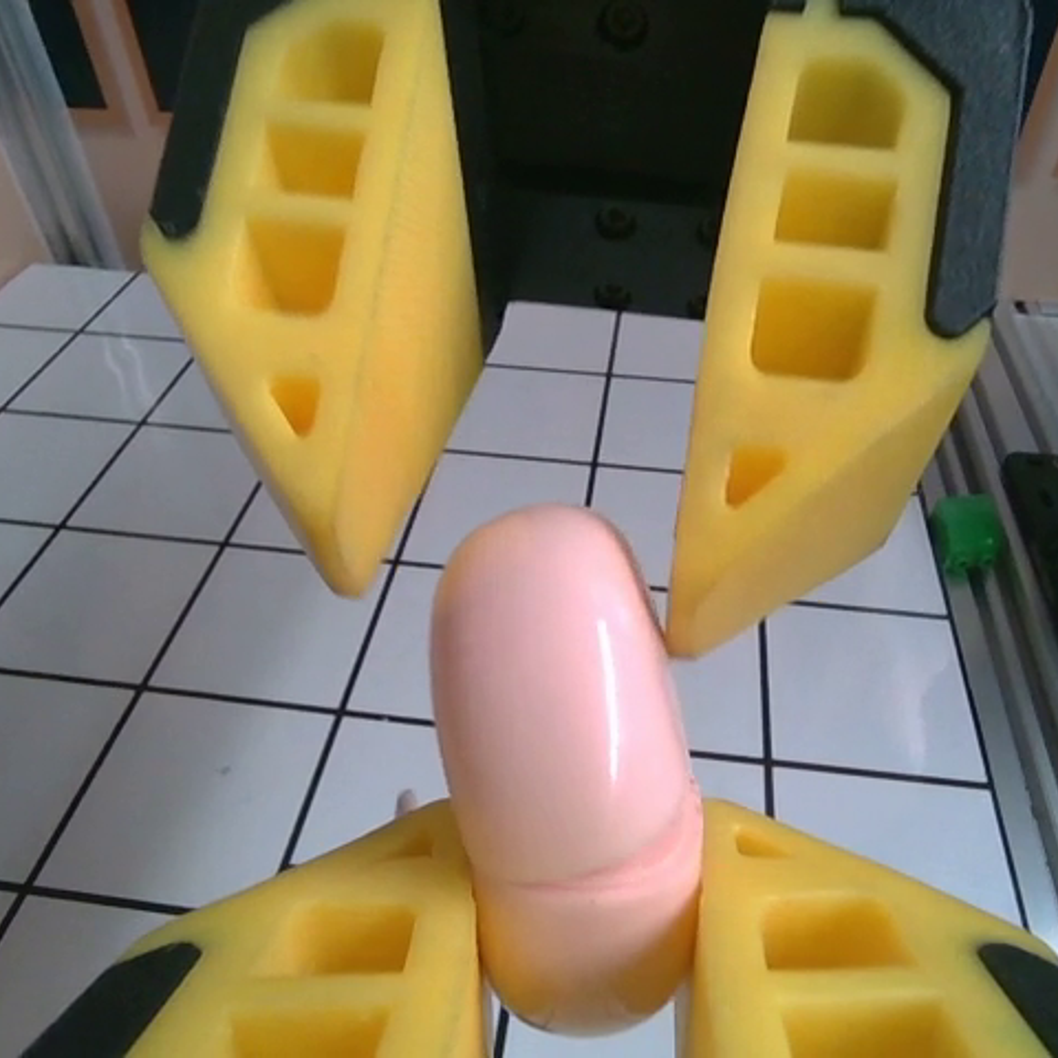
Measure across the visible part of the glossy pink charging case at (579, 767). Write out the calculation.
Physical size ≈ 2.0 cm
Edge pixels: (451, 794), (686, 745)
Size in pixels = √((686 − 451)² + (794 − 745)²) = 240 px
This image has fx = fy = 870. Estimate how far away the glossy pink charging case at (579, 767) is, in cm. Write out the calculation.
Depth = focal length × physical size ÷ size in pixels = 870 × 2.0 ÷ 240 = 7.2 cm
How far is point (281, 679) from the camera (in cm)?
42.5
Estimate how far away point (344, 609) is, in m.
0.459
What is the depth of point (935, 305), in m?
0.080
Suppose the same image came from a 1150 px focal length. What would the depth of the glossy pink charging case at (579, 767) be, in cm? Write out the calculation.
Depth = focal length × physical size ÷ size in pixels = 1150 × 2.0 ÷ 240 = 9.6 cm
